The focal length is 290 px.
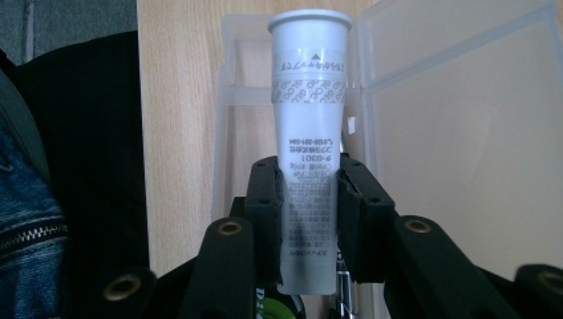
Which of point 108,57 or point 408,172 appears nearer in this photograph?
point 408,172

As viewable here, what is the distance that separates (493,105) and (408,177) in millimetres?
68

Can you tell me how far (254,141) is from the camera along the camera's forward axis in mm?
158

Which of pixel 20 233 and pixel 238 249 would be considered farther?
pixel 20 233

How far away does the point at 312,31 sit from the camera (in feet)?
0.26

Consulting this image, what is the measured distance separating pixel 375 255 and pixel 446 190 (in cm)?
10.2

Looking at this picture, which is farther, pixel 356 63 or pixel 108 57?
pixel 108 57

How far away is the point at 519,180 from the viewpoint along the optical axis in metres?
0.16

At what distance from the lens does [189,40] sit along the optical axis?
17.1 cm

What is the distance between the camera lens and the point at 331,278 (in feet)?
0.30

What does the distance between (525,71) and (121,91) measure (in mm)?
297

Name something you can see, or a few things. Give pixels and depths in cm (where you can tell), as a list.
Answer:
- white glue stick tube (308, 153): 8.6 cm
- open clear plastic case (464, 125)

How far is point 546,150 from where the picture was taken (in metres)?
0.16

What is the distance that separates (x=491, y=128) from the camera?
162 millimetres

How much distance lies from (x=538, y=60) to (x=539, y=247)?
10.9 centimetres

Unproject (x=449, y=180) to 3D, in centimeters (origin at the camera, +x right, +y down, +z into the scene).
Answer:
(9.1, 1.1, 15.5)

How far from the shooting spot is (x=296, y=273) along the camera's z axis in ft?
0.30

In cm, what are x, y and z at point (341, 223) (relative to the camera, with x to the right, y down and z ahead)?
(1.8, 1.9, 8.7)
